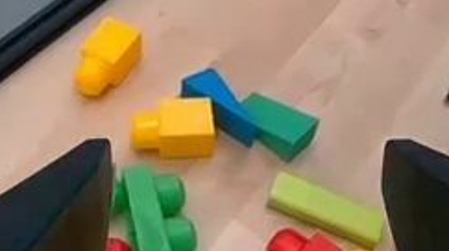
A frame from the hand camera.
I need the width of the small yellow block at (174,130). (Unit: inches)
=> 2.2
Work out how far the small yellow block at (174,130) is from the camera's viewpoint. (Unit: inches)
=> 16.2
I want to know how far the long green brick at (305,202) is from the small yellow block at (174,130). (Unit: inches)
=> 3.9
